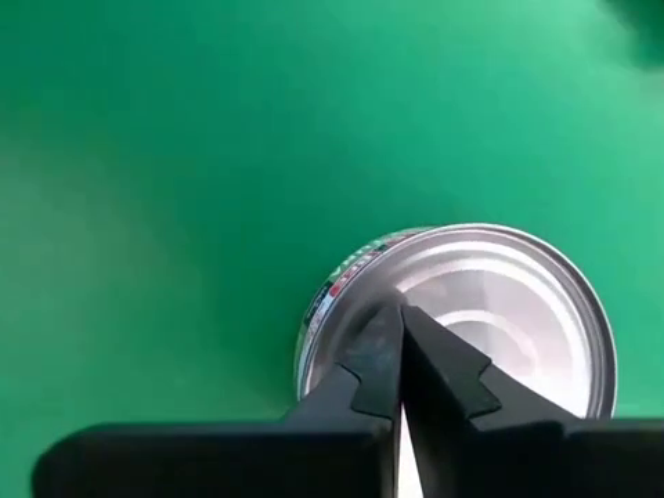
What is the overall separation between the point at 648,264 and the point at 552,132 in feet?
0.182

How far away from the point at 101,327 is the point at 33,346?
0.050 feet

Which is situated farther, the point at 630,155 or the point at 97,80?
the point at 630,155

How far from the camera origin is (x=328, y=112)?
0.380 feet

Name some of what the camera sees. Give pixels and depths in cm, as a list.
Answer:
- silver-lidded tin [490,325]: 12.0 cm

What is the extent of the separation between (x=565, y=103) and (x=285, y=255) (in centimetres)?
9.2

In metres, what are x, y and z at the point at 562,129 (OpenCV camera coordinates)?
(0.068, -0.035, 0.127)

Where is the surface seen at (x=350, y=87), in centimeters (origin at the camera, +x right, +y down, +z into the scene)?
(0.5, -4.2, 11.6)

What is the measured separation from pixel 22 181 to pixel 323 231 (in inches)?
2.76

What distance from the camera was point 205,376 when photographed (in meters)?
0.118

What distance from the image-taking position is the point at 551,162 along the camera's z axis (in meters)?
0.128

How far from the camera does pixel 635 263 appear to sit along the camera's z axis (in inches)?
5.38

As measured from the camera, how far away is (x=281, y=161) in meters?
0.115

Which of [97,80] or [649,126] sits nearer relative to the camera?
[97,80]

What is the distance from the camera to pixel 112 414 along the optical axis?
0.115 metres

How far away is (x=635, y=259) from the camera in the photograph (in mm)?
136

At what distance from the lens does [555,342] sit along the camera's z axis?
0.401ft
